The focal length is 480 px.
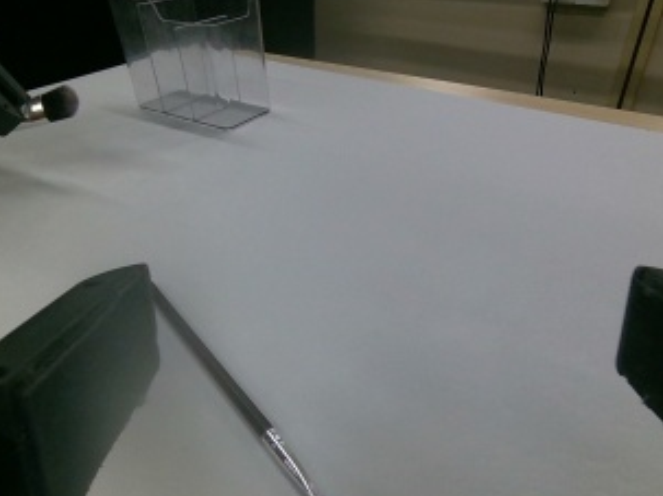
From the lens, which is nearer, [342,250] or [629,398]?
[629,398]

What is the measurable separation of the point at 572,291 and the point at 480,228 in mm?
66

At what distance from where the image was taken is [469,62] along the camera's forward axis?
4.849 ft

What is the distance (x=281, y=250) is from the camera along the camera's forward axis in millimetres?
265

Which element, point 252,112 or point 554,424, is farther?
point 252,112

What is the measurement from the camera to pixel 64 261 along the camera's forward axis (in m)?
0.27

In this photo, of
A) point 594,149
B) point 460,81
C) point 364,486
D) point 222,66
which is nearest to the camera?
point 364,486

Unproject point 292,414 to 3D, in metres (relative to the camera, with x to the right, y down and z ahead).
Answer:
(-0.015, 0.063, 0.179)

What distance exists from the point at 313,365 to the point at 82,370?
0.14 meters

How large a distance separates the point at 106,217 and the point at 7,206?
0.253 feet

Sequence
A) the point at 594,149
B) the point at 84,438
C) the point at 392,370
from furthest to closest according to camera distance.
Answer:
the point at 594,149 > the point at 392,370 > the point at 84,438

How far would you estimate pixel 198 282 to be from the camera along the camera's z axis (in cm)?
24.6

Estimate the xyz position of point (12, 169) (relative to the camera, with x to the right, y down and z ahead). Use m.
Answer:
(-0.245, -0.061, 0.368)

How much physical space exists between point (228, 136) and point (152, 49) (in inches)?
4.05

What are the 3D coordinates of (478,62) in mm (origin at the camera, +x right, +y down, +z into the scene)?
(456, -579, 1464)

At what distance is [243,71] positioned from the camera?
406 mm

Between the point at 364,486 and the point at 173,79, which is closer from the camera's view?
the point at 364,486

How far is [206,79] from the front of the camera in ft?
1.28

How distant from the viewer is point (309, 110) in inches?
17.50

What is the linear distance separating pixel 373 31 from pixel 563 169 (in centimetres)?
145.0

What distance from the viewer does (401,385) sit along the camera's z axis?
0.612 feet

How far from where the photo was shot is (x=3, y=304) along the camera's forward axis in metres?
0.24

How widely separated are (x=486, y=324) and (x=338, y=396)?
2.99 inches
